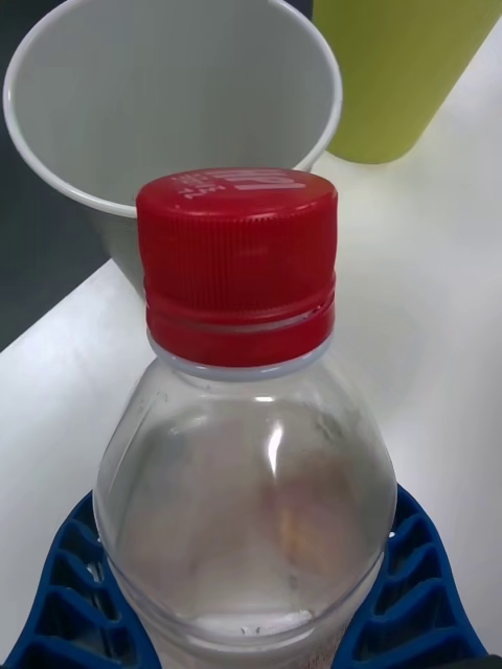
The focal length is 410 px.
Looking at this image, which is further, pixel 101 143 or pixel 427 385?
pixel 427 385

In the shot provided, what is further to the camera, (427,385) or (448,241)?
(448,241)

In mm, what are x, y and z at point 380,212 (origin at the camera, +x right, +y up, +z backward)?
(161, 152, -503)

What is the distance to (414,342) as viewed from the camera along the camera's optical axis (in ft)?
1.457

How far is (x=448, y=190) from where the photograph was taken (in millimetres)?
519

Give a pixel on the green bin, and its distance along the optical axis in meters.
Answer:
(397, 73), 0.401 meters

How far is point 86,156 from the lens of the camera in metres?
0.331

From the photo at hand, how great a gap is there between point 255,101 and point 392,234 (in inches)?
9.09

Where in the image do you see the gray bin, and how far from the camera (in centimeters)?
[167, 94], 35.8 centimeters

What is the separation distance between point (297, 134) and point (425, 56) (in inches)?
6.80

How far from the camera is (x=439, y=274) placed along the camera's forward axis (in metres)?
0.475

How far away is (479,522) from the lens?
38.2 centimetres

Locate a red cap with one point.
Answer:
(238, 267)

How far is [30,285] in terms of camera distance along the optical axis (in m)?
0.457

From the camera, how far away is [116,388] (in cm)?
41.4

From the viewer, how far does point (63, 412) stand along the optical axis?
0.403 metres

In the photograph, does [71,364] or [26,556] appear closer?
[26,556]

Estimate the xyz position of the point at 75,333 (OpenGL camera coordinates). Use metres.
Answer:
(-0.183, 0.003, -0.433)

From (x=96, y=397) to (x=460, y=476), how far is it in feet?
1.199

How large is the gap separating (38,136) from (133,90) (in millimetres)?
114
